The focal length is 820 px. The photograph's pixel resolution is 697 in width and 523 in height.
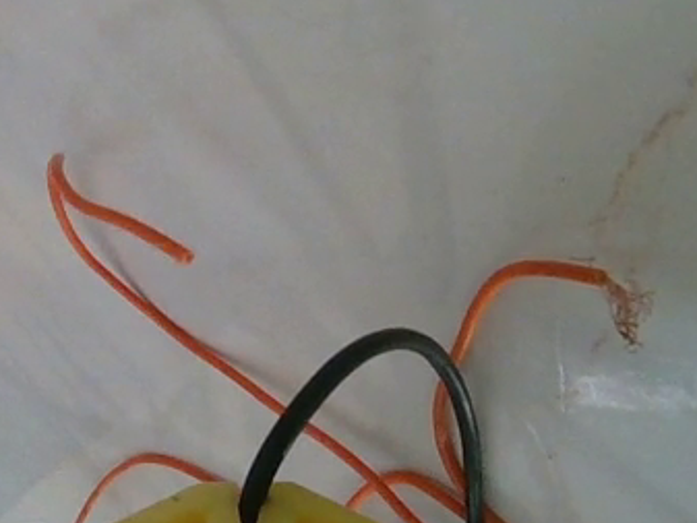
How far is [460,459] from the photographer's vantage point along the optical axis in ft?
0.420

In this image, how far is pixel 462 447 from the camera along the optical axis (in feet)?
0.416

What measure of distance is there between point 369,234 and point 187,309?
0.047 m

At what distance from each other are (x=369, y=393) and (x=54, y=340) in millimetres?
87

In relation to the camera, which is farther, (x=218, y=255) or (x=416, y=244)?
(x=218, y=255)

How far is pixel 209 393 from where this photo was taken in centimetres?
15.7

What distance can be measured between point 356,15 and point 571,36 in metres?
0.026

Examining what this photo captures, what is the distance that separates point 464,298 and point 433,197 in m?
0.015

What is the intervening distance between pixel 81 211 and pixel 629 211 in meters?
0.101

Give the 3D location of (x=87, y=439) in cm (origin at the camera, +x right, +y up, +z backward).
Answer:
(-6.4, -4.4, -19.6)

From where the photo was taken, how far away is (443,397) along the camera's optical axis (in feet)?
0.405

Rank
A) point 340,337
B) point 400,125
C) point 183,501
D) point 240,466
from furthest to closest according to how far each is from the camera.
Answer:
point 240,466, point 340,337, point 400,125, point 183,501

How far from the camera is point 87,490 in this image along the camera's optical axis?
0.211m

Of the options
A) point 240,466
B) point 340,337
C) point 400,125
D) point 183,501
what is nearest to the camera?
point 183,501

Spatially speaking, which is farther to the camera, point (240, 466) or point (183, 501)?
point (240, 466)

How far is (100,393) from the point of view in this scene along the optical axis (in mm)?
182

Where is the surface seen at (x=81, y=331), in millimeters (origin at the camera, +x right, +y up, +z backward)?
(-58, -16, -173)

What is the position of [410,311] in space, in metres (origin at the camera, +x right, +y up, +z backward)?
(0.009, -0.007, -0.119)

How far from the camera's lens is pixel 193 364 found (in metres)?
0.156

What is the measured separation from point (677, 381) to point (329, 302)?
0.049 metres

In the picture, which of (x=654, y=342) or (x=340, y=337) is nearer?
(x=654, y=342)

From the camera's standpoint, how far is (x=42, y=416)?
20.5cm

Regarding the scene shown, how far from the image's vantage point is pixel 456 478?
130 mm
